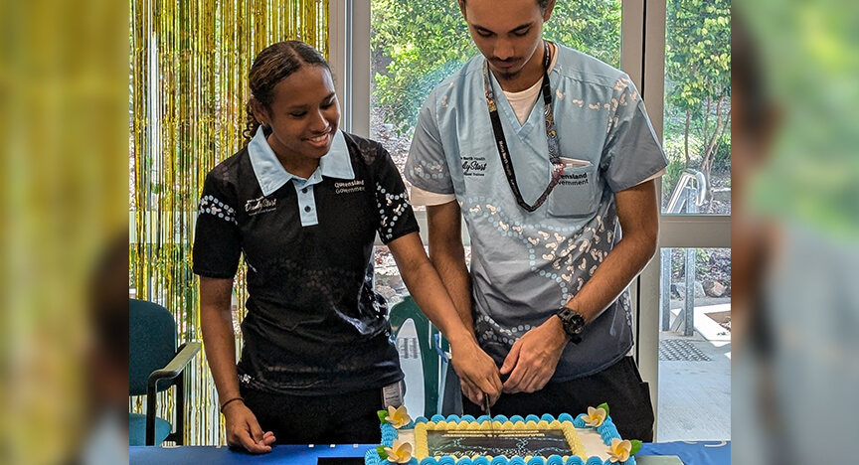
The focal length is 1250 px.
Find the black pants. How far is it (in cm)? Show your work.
Location: (586, 396)
Edges: (462, 400), (649, 398)
Size in the image = sqrt((649 - 462)**2 + (400 - 398)**2) = 187 px
Real size ~ 37.9 cm
Depth = focal length * real size / size in the image = 1250 * 37.9 / 187 = 253.3 cm
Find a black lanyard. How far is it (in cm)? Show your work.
Location: (549, 134)
Edges: (535, 208), (543, 41)
Size in the image = sqrt((543 - 535)**2 + (208 - 41)**2) = 167 px
Real size ~ 34.2 cm
Depth = focal length * real size / size in the image = 1250 * 34.2 / 167 = 256.0 cm
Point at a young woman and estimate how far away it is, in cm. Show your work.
Location: (310, 268)
Edges: (283, 42), (331, 441)
Size in the image = sqrt((331 - 283)**2 + (441 - 42)**2) = 402 px
Real size ~ 80.5 cm
Depth = focal length * real size / size in the image = 1250 * 80.5 / 402 = 250.3 cm
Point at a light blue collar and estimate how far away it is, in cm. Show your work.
Location: (282, 176)
Edges: (251, 164), (351, 162)
Size in the image = sqrt((351 - 251)**2 + (164 - 162)**2) = 100 px
Real size ~ 20.3 cm
Depth = focal length * real size / size in the image = 1250 * 20.3 / 100 = 253.8 cm
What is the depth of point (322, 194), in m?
2.527
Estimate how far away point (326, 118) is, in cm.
250.5
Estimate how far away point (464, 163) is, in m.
2.596
